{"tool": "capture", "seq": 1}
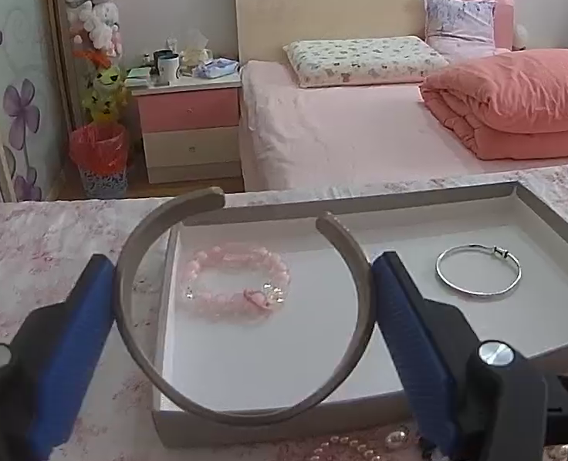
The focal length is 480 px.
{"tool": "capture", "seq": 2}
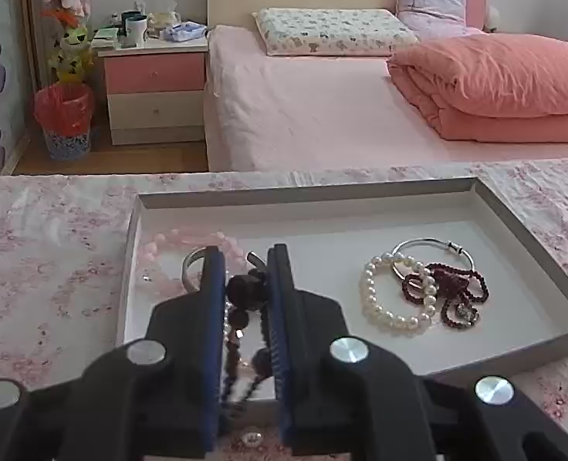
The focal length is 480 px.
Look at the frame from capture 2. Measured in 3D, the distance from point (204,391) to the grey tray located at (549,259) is 0.35 metres.
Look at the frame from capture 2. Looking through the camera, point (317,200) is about 0.42 metres away.
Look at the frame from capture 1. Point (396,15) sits 2.10 metres from the camera.
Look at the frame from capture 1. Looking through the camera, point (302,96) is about 1.71 metres away.
